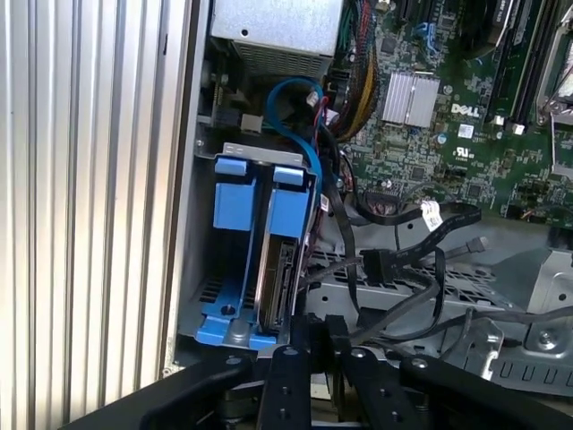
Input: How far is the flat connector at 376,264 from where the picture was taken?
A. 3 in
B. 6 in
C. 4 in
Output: B. 6 in
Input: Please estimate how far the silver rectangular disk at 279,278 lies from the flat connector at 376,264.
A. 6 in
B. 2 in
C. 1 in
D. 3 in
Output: D. 3 in
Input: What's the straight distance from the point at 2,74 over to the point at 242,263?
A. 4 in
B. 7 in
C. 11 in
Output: C. 11 in
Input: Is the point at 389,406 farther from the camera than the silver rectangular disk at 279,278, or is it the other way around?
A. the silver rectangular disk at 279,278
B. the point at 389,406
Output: A. the silver rectangular disk at 279,278
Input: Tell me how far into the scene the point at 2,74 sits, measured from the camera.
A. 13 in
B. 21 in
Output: A. 13 in
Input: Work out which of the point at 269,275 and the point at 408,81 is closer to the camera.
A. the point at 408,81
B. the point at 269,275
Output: B. the point at 269,275
